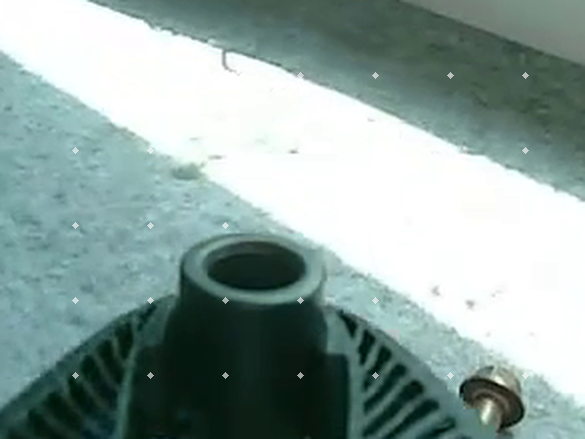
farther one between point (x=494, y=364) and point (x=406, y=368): point (x=494, y=364)
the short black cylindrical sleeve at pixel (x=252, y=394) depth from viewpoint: 4.6 inches
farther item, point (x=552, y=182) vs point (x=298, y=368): point (x=552, y=182)
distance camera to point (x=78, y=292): 12.8 inches
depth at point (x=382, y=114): 17.3 inches
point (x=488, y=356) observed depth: 12.3 inches
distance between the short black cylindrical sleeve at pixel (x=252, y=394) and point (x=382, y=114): 13.3 inches
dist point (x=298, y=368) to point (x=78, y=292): 8.8 inches
